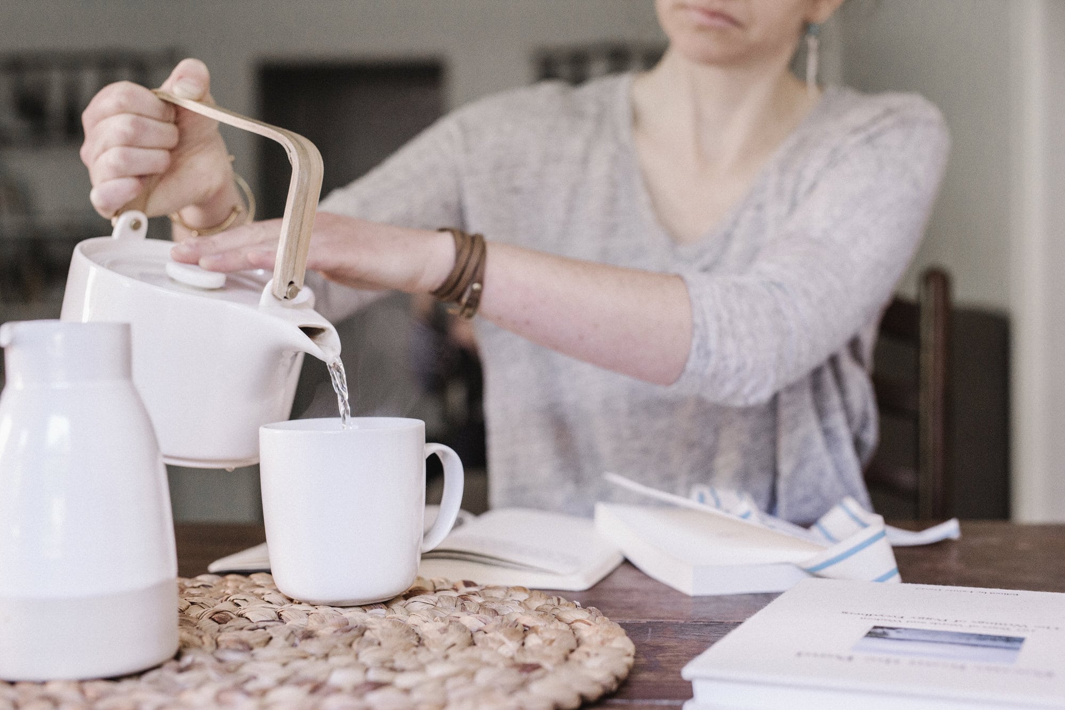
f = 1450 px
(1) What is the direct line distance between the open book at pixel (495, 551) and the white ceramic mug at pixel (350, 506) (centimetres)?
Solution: 19.4
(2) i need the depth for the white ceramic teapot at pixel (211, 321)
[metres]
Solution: 0.822
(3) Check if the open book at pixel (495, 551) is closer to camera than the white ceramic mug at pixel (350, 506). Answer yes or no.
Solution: no
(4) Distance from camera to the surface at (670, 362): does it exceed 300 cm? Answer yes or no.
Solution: no
